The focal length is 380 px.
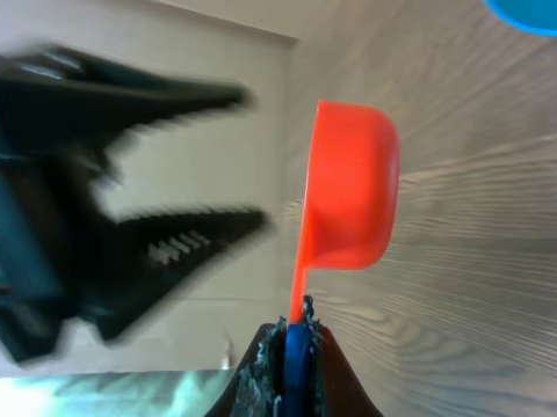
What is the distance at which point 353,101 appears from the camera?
549 millimetres

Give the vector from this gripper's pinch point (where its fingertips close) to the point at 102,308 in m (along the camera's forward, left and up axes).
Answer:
(0.042, 0.068, -0.001)

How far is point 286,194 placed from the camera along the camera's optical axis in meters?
0.84

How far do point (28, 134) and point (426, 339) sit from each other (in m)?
0.36

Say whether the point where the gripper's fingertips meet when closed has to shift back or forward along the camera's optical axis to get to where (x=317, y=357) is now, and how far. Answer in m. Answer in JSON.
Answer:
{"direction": "back", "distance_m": 0.021}

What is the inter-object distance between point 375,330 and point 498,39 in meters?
0.33

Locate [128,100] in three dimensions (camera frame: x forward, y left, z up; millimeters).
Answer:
(114, 44, 32)

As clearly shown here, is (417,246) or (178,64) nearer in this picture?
(417,246)

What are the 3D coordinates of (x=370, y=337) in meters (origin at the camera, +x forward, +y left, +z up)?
(0.455, -0.114, -0.159)

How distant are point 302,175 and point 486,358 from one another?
0.51 meters

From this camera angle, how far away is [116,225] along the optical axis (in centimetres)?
17.5

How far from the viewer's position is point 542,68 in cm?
25.2

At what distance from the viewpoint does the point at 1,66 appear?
105mm

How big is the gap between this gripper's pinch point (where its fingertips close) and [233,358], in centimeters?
77.4

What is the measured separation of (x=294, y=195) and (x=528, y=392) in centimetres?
57.3

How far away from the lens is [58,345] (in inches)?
5.68

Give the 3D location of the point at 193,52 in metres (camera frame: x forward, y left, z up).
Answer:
(0.805, 0.178, 0.329)

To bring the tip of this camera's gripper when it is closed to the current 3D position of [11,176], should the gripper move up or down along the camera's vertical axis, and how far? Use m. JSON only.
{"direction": "up", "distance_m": 0.043}

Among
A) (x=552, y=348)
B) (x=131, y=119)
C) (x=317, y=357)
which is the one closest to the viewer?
(x=317, y=357)

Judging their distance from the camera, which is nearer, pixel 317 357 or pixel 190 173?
pixel 317 357

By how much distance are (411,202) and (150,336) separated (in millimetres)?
599

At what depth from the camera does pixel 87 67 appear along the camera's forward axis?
139mm

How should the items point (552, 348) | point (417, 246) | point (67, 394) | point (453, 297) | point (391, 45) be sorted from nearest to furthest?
point (552, 348) → point (453, 297) → point (417, 246) → point (391, 45) → point (67, 394)

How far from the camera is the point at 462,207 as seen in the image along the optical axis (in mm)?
320

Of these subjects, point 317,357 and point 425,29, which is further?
point 425,29

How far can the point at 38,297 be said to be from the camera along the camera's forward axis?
0.12 metres

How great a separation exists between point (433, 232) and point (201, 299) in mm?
561
